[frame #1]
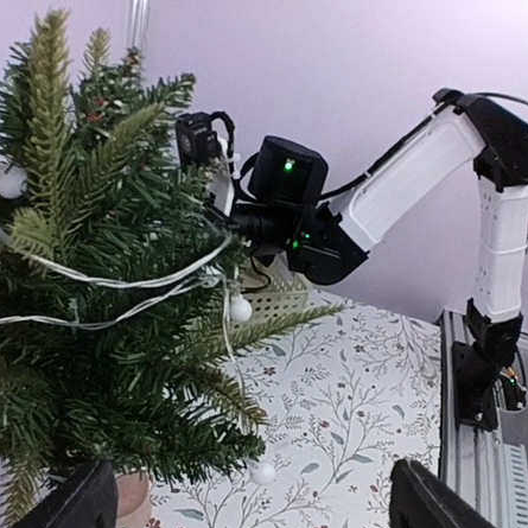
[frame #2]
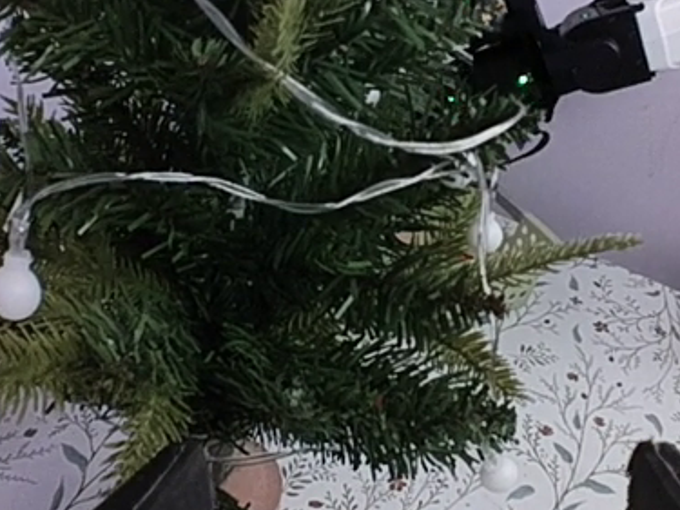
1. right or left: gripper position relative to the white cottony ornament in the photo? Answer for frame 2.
left
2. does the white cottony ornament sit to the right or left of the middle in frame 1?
left
